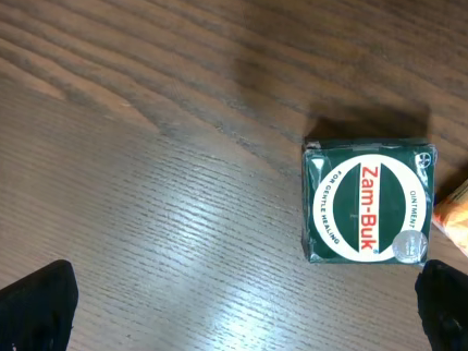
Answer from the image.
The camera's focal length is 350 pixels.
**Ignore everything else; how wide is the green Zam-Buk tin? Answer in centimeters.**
about 6.1 centimetres

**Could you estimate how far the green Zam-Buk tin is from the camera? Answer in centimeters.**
about 17.2 centimetres

